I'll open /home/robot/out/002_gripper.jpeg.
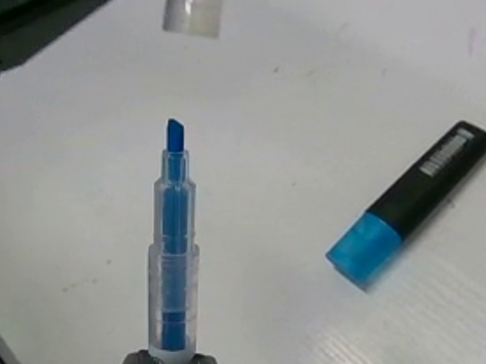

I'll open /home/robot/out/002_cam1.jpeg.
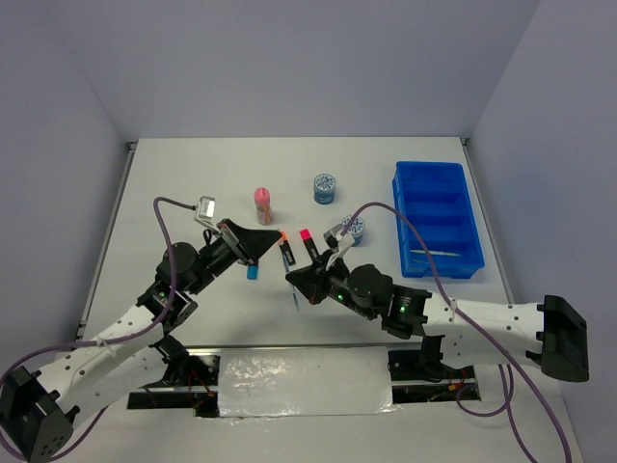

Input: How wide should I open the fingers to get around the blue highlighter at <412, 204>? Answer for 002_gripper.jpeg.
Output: Probably around 2.5 centimetres.
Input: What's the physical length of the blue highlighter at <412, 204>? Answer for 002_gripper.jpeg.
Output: 10.6 centimetres, roughly.
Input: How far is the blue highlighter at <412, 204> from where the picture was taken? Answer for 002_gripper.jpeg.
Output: I'd say 36.0 centimetres.
